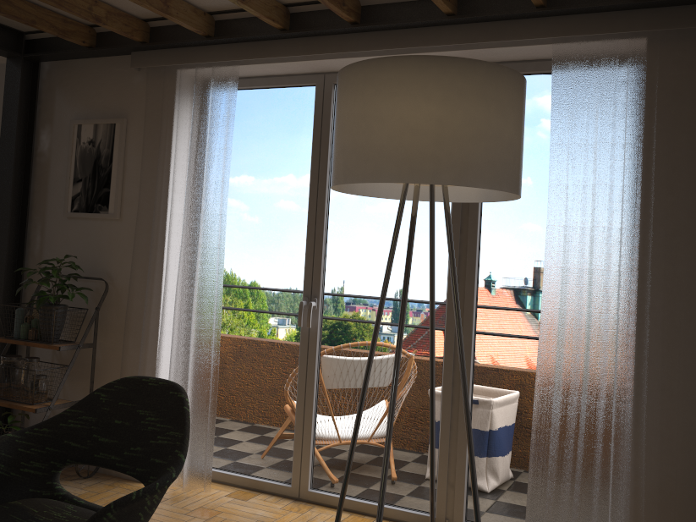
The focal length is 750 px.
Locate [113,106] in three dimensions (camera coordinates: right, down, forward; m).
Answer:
(-1.35, -0.89, 4.30)

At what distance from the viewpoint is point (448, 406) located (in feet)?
11.9

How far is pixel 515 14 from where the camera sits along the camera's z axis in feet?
10.3

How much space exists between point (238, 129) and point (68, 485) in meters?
2.10

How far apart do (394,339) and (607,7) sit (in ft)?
5.96

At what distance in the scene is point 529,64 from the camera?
3486 mm

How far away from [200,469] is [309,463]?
1.85 ft

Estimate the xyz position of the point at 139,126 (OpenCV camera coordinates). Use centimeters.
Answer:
(-118, -76, 421)

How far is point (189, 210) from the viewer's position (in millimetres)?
3959

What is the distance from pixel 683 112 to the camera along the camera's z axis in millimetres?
2971

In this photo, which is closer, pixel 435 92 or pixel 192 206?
pixel 435 92

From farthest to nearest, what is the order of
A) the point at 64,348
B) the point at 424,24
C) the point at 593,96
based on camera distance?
the point at 64,348 → the point at 424,24 → the point at 593,96

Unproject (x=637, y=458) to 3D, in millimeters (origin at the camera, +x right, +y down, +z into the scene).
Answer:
(1160, 789, 3044)

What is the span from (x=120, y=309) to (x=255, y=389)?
89 cm

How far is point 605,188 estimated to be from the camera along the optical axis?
3.06 metres

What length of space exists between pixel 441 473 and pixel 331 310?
0.97 meters

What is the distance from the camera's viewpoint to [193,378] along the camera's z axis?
12.8 ft

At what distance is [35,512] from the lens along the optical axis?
230 centimetres

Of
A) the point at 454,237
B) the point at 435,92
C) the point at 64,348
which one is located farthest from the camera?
the point at 64,348

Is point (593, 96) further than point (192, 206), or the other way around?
point (192, 206)

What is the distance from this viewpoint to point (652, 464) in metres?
2.96

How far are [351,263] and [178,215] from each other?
3.20ft
